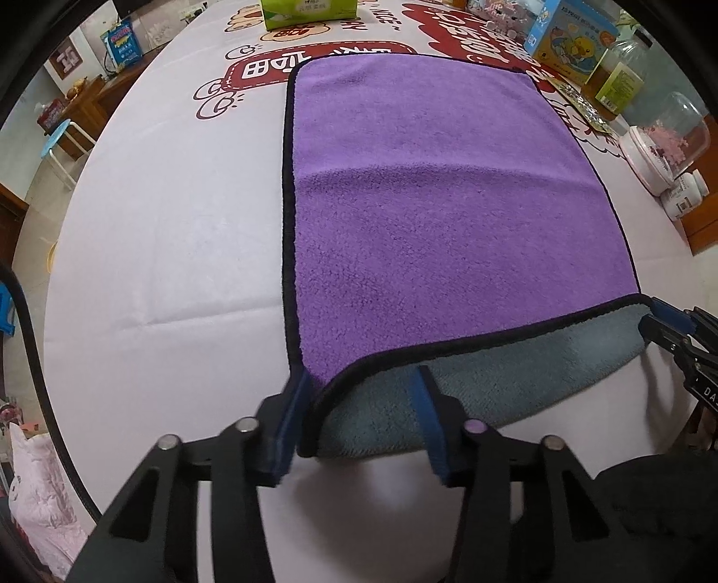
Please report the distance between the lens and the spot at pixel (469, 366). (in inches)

approx. 5.0 inches

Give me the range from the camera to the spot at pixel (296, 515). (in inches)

approx. 4.6 inches

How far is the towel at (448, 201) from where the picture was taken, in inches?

approx. 6.1 inches

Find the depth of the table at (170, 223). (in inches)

approx. 6.0 inches

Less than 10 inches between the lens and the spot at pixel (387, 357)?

yes

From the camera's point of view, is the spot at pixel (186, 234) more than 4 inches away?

yes

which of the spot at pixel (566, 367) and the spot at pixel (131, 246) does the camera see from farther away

the spot at pixel (131, 246)

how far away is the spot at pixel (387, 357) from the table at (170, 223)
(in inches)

approx. 6.5 inches

